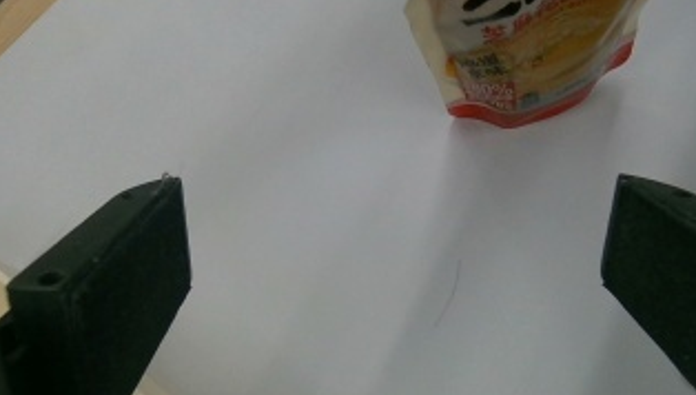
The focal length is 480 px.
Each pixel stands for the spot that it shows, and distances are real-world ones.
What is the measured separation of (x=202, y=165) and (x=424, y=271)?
13.3 cm

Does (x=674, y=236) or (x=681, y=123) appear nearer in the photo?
(x=674, y=236)

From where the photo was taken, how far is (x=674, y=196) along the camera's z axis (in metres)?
0.081

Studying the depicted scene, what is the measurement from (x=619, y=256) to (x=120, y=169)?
259mm

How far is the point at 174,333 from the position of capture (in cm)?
23.0

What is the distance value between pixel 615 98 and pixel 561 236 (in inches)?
3.03

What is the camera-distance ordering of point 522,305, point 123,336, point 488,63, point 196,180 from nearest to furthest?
point 123,336, point 488,63, point 522,305, point 196,180

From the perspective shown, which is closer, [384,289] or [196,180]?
[384,289]

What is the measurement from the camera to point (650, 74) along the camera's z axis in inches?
9.17

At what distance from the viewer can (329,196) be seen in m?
0.242

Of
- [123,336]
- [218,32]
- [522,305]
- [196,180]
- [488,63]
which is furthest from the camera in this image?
[218,32]

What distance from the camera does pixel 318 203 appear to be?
0.242m

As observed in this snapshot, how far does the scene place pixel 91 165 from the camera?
0.918ft

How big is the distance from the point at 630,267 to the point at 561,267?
127mm

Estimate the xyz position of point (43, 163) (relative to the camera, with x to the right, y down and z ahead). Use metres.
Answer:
(-0.185, -0.021, 0.288)

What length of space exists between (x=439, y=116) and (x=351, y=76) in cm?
5.7

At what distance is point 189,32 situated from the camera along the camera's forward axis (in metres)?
0.308

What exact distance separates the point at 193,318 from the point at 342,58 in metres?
0.160

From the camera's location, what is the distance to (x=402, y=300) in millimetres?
215

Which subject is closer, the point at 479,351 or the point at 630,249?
the point at 630,249

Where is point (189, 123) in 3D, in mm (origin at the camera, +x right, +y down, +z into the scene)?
(-93, -43, 278)

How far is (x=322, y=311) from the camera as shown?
0.721 feet

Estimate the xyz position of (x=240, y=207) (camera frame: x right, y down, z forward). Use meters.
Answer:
(-0.056, 0.005, 0.249)
